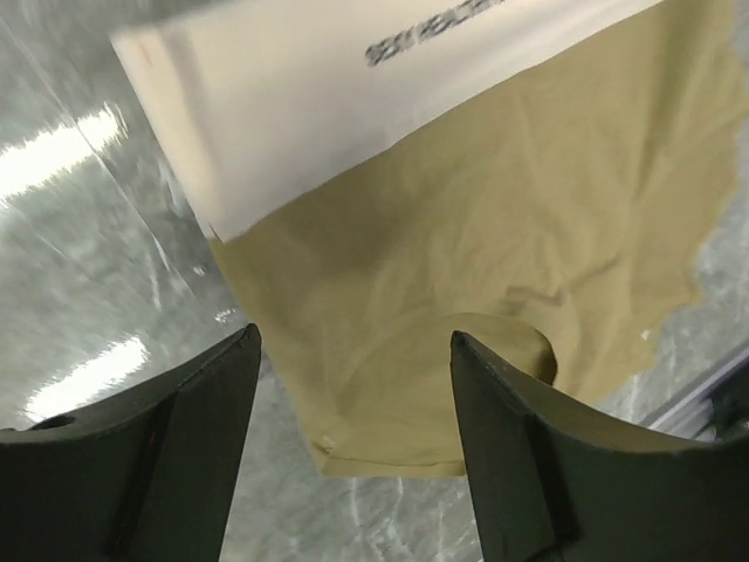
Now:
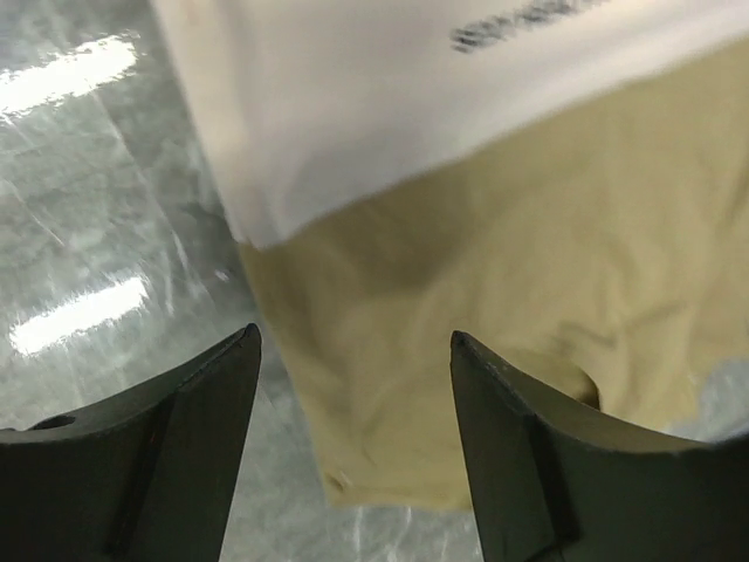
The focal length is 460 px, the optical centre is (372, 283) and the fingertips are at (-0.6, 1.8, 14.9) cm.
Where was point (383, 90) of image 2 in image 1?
[312, 103]
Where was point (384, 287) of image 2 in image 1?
[339, 267]
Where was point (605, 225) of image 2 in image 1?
[530, 195]
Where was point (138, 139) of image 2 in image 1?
[118, 164]
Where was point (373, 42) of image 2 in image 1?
[300, 66]
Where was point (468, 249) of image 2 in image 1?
[409, 228]
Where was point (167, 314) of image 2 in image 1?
[156, 308]
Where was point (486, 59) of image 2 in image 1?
[397, 68]
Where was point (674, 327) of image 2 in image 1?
[615, 281]
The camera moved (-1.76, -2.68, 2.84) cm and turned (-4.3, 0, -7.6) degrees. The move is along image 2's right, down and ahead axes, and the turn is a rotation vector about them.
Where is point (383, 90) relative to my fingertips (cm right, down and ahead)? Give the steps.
In image 1: (312, 103)
Lens distortion: small
With the camera's turn undone = (312, 103) rotated by (4.3, 0, 7.6) degrees = (337, 55)
Parallax in x = 337 - 383 = -46 px
Pixels from centre = 337 - 372 = -35 px
Depth = (focal length × move right - pixels from centre × move ahead) / parallax = (460 × (-1.76) - (-35) × 2.84) / (-46) = (-809.6 - (-99.4)) / (-46) = -710.2 / (-46) = 15.4 cm
Right of the camera = (x - centre x) × depth / focal length = (383 - 372) × 15.4 / 460 = 0.4 cm
Down from the camera = (y - centre y) × depth / focal length = (90 - 283) × 15.4 / 460 = -6.5 cm
Offset = (right, down, depth) - fingertips = (0.4, -6.5, 15.4) - (-0.6, 1.8, 14.9) = (1.0, -8.3, 0.5) cm
If I closed now, would that point be between the fingertips? no
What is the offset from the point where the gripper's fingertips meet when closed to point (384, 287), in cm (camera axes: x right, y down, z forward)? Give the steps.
In image 1: (339, 267)
Lens distortion: small
With the camera's turn undone = (339, 267) rotated by (4.3, 0, 7.6) degrees = (344, 228)
Parallax in y = 228 - 287 = -59 px
Pixels from centre = 228 - 283 = -55 px
Depth = (focal length × move down - pixels from centre × move ahead) / parallax = (460 × (-2.68) - (-55) × 2.84) / (-59) = (-1232.8 - (-156.2)) / (-59) = -1076.6 / (-59) = 18.2 cm
Right of the camera = (x - centre x) × depth / focal length = (384 - 372) × 18.2 / 460 = 0.5 cm
Down from the camera = (y - centre y) × depth / focal length = (287 - 283) × 18.2 / 460 = 0.2 cm
Offset = (right, down, depth) - fingertips = (0.5, 0.2, 18.2) - (-0.6, 1.8, 14.9) = (1.1, -1.6, 3.3) cm
If I closed now, would that point be between the fingertips? no
